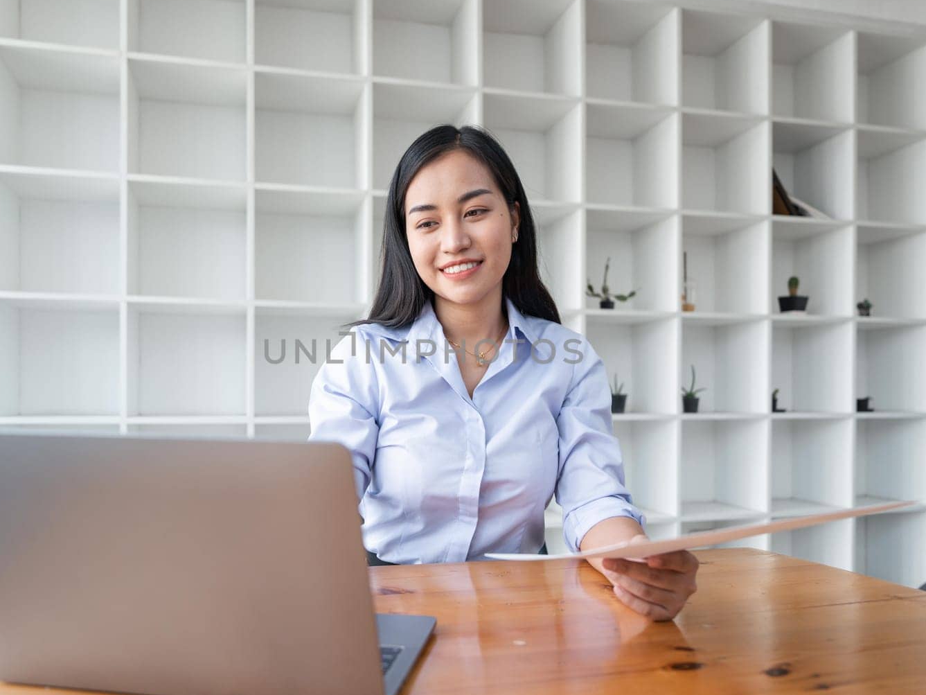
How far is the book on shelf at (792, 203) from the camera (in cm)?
280.9
